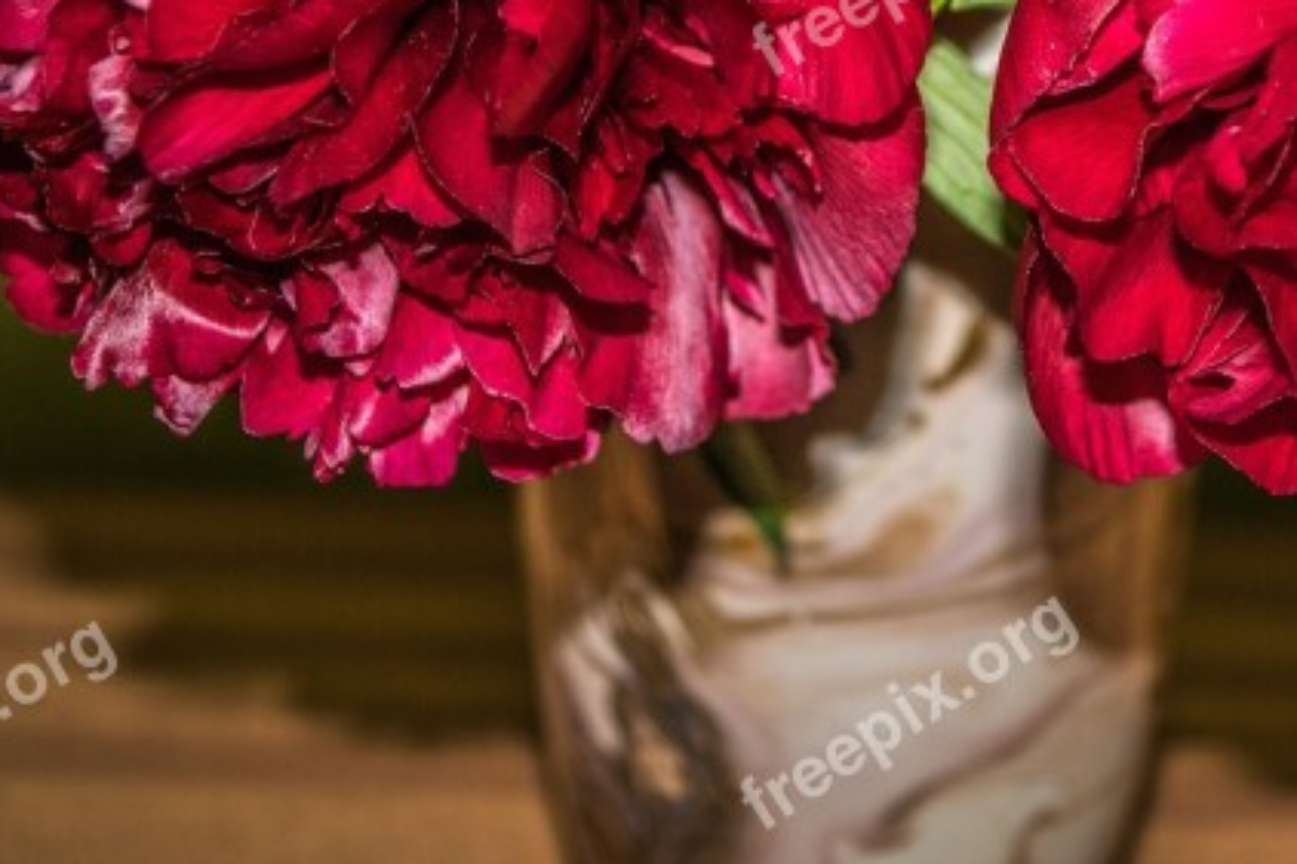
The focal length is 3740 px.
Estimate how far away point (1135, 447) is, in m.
0.473
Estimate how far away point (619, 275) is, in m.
0.448
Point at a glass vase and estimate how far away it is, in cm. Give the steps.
Position in the image: (859, 631)
Endpoints: (545, 736), (1184, 521)
Size in the image = sqrt((1184 - 545)^2 + (736 - 521)^2) = 674 px
Actual size ≈ 10.2 cm
Depth = focal length * actual size / size in the image = 3740 * 10.2 / 674 = 56.6 cm
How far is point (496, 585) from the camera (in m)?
0.755
